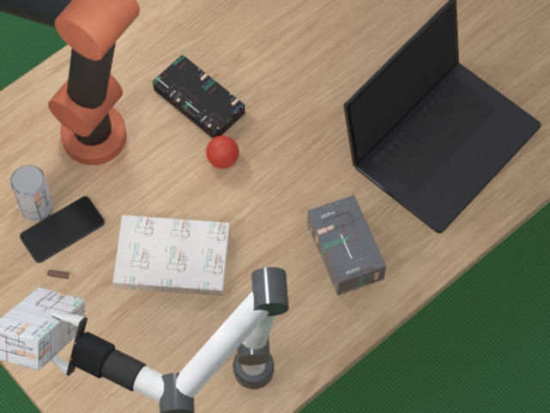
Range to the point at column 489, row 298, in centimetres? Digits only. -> 353
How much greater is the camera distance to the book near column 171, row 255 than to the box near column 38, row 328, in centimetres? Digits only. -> 37
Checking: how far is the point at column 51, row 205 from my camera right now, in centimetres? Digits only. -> 278
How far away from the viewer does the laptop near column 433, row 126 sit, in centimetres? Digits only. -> 288
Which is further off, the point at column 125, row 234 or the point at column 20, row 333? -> point at column 125, row 234
